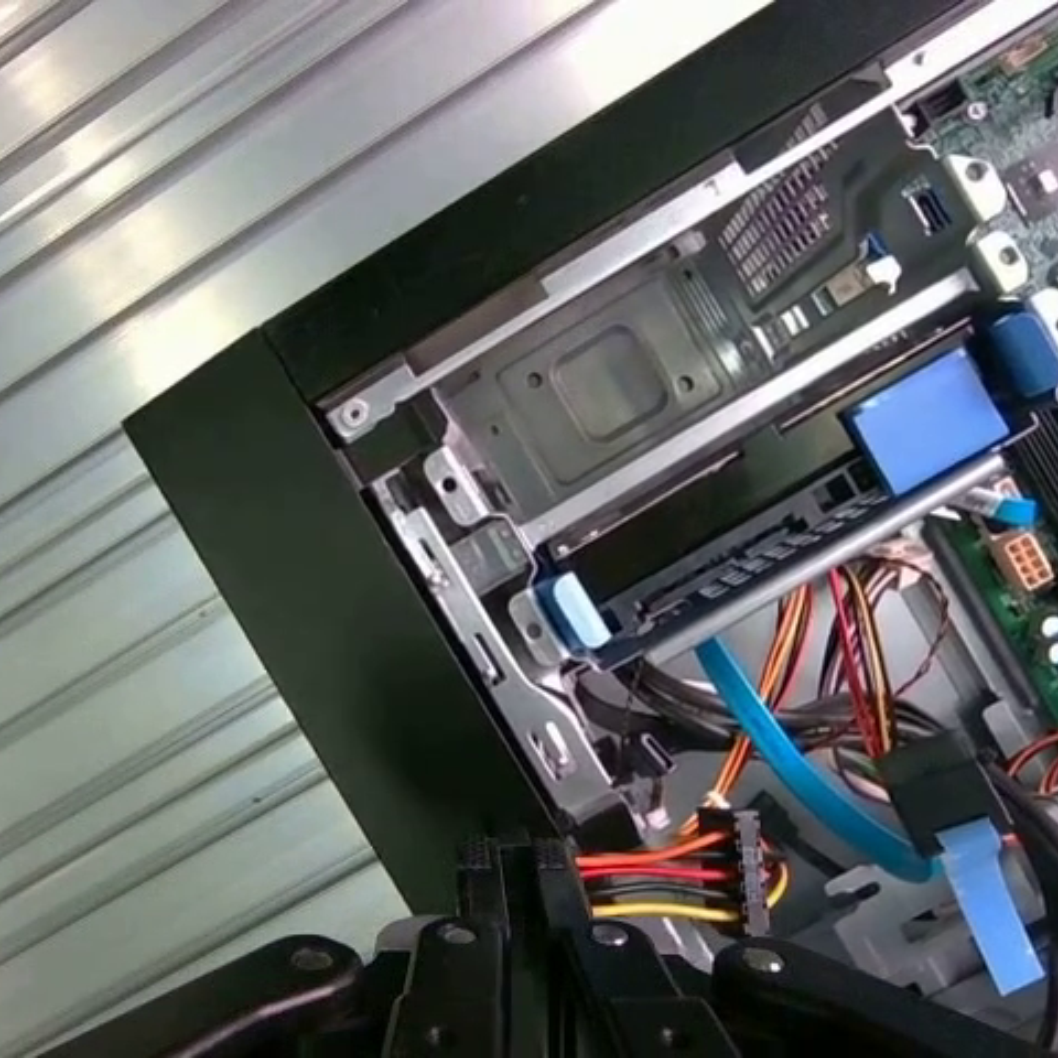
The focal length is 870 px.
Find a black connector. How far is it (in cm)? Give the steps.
Pixel: (937, 783)
Edge pixels: (899, 813), (986, 775)
Apparent size = sqrt((986 - 899)^2 + (813 - 775)^2) = 95 px
True size ≈ 1.4 cm
Depth = focal length * true size / apparent size = 870 * 1.4 / 95 = 12.8 cm
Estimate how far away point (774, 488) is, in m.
0.19
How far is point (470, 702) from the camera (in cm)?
17.6
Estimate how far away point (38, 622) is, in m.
0.37
